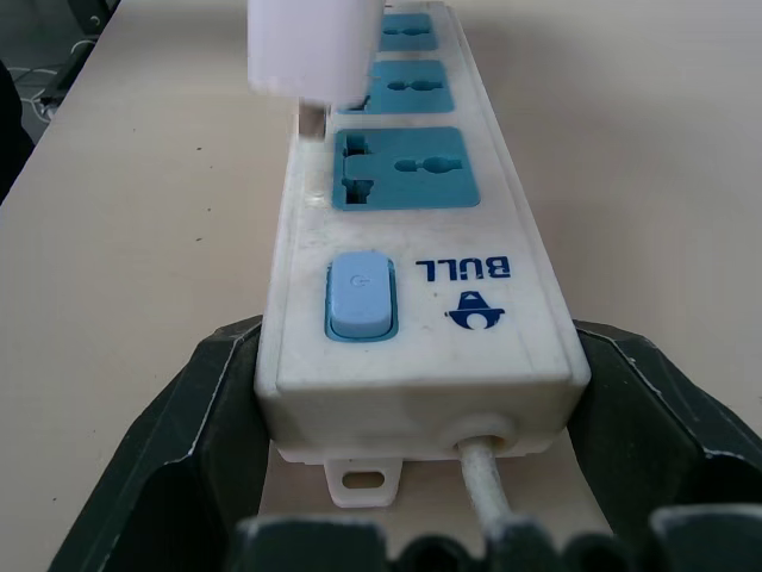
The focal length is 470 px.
teleop here, will the switch near <358, 293> fit between the pads at 0.9 inches open? True or false? Answer: true
Distance of the socket near <407, 168> from the lens in inches? Answer: about 4 inches
How far does the switch near <358, 293> lie from the point of view of this shot in inches? Answer: about 3 inches
How far does the camera sit from the power strip near <410, 256> in inches? Answer: about 3 inches
